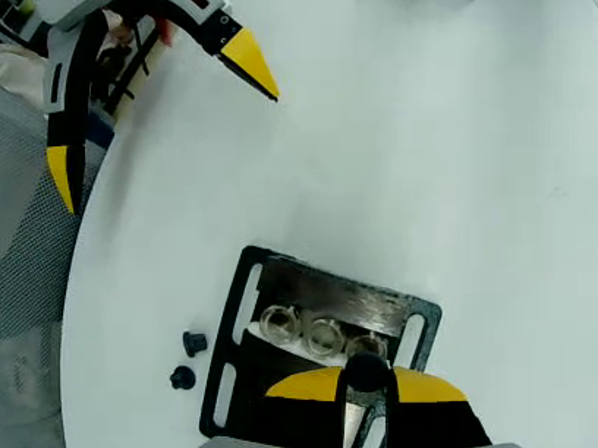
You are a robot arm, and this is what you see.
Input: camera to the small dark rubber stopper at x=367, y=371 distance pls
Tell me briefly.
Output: 11.1 cm, roughly.
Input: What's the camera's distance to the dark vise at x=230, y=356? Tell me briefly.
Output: It's 19.6 cm away.
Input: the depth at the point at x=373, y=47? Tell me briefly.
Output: Depth: 22.7 cm.
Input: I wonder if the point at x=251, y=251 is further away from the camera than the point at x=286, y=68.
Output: No.
